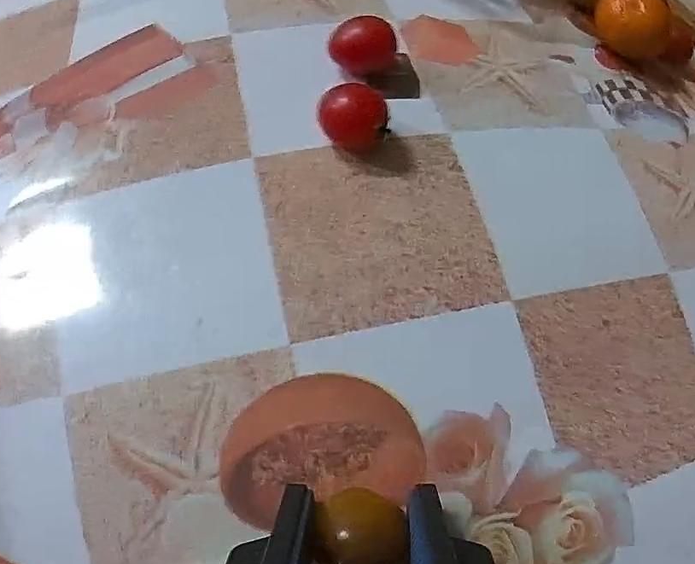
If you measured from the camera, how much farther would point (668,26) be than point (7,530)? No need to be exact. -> 3 inches
